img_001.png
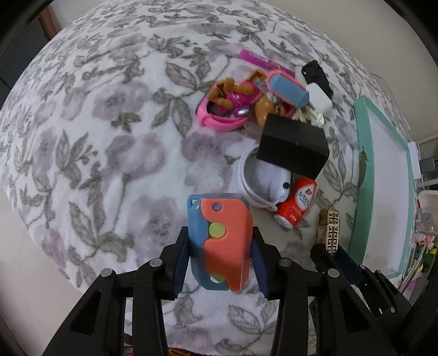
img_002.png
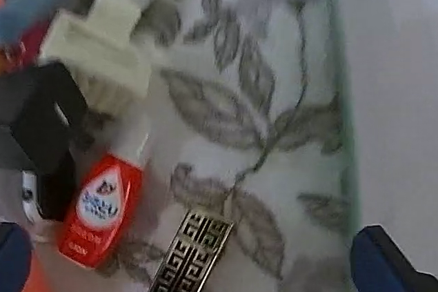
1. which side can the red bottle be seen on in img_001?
right
